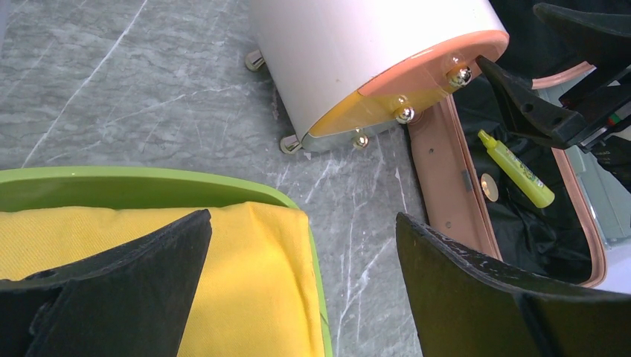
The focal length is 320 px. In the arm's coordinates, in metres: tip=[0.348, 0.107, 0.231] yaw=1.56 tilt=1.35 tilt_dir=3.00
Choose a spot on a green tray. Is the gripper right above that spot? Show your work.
Green tray: pixel (91, 186)
Spot straight below the gripper: (216, 262)
Offset right in the image ~ -0.097 m
Offset up in the image ~ 0.044 m
Image right, in the arm's axes = (cos(yaw), sin(yaw)) = (cos(1.56), sin(1.56)) = (0.011, 1.000)
Image up, in the arm's axes = (-sin(yaw), cos(yaw)) = (-1.000, 0.011)
Move = offset right * image right + offset up * image up = -0.097 * (0.011, 1.000) + 0.044 * (-1.000, 0.011) = (-0.045, -0.097) m
Target = tip + move = (0.348, 0.107) + (-0.045, -0.097) = (0.303, 0.010) m
Length of the move = sqrt((-0.045)**2 + (-0.097)**2) = 0.107 m
Lined up (within 0.02 m)? 0.107 >= 0.02, so no
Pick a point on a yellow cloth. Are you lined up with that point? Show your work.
Yellow cloth: pixel (255, 310)
Spot straight below the gripper: (216, 262)
Offset right in the image ~ 0.037 m
Offset up in the image ~ -0.035 m
Image right, in the arm's axes = (cos(yaw), sin(yaw)) = (cos(1.56), sin(1.56)) = (0.011, 1.000)
Image up, in the arm's axes = (-sin(yaw), cos(yaw)) = (-1.000, 0.011)
Move = offset right * image right + offset up * image up = 0.037 * (0.011, 1.000) + (-0.035) * (-1.000, 0.011) = (0.035, 0.037) m
Target = tip + move = (0.348, 0.107) + (0.035, 0.037) = (0.383, 0.144) m
Length of the move = sqrt(0.035**2 + 0.037**2) = 0.051 m
Lined up (within 0.02 m)? 0.051 >= 0.02, so no
